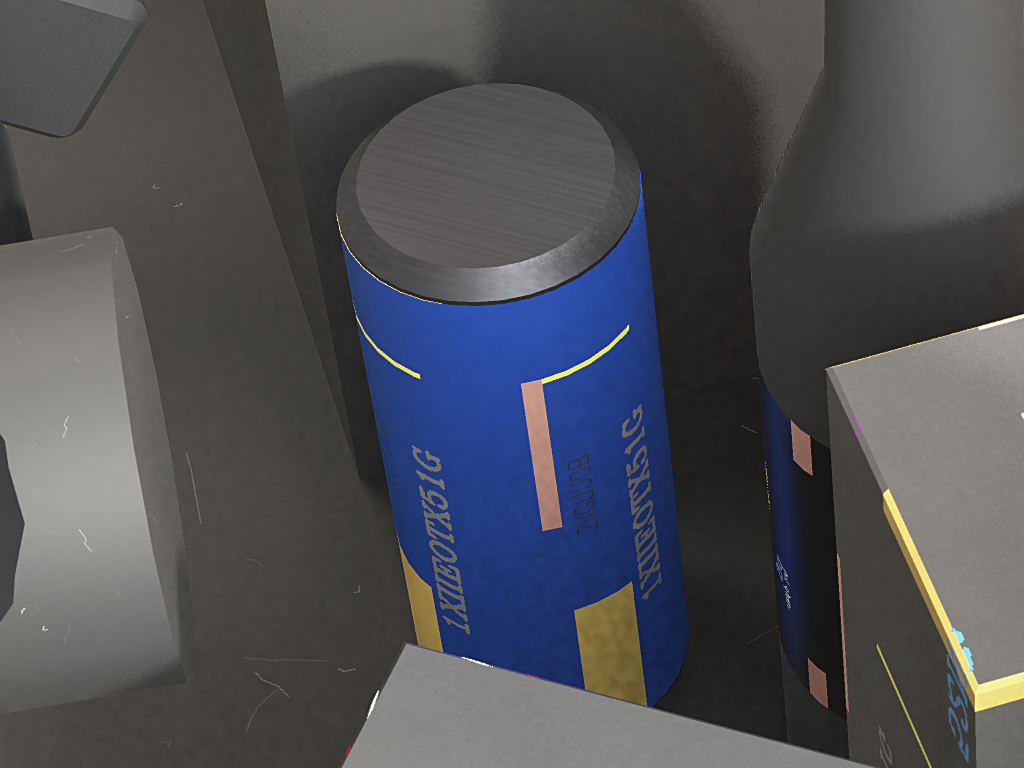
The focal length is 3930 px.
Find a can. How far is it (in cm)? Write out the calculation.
Pixel: (520, 385)
Opposite edges: (375, 416), (662, 385)
Span in the image = sqrt((662 - 375)^2 + (416 - 385)^2) = 289 px
Physical span: about 5.2 cm
Distance = focal length * physical span / span in the image = 3930 * 5.2 / 289 = 70.7 cm
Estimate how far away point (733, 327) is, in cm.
80.8
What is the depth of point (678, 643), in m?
0.758
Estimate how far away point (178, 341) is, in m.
0.842
